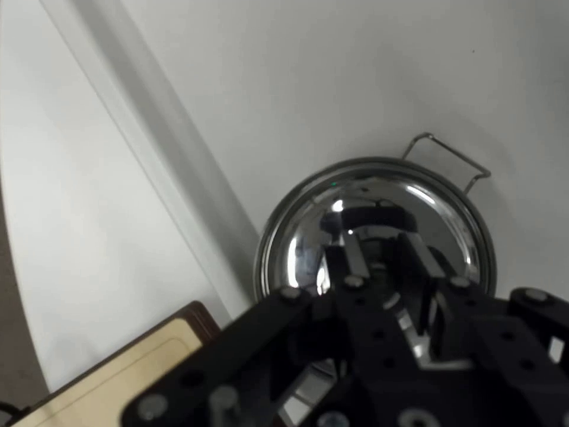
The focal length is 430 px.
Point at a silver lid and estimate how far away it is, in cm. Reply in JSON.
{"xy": [412, 202], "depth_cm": 18.5}
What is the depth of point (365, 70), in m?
0.212
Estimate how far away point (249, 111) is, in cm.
21.8
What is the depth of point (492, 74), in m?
0.208
